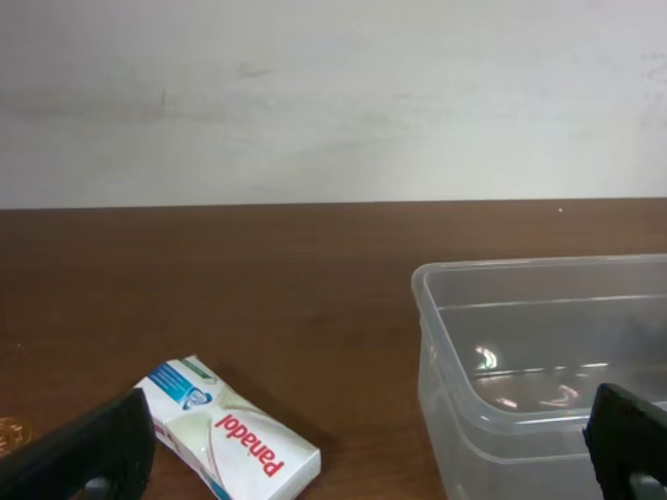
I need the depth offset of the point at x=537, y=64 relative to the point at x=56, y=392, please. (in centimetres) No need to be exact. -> The gap is 23 centimeters.
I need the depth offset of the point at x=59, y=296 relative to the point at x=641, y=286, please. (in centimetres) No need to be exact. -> The gap is 13 centimeters.
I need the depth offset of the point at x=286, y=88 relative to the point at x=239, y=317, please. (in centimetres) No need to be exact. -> The gap is 15 centimeters.
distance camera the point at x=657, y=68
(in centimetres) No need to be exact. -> Estimated at 57 centimeters.
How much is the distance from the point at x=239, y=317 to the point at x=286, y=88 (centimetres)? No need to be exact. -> Somewhere around 30 centimeters.
